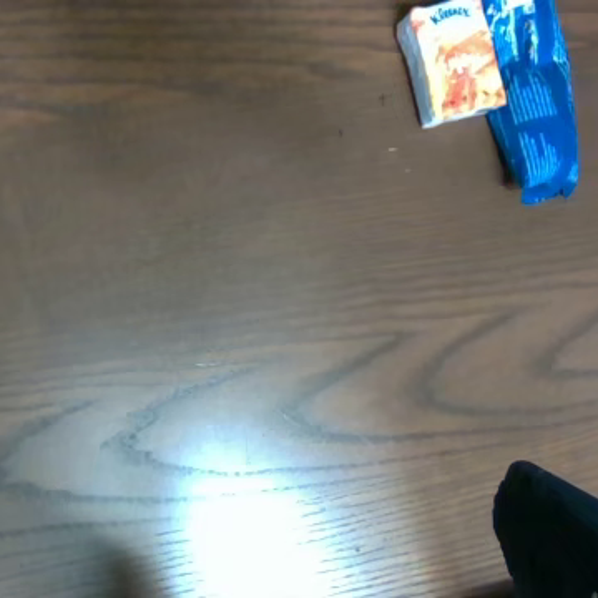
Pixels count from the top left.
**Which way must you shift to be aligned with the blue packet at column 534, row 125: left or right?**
right

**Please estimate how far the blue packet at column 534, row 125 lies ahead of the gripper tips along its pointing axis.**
29.8 cm

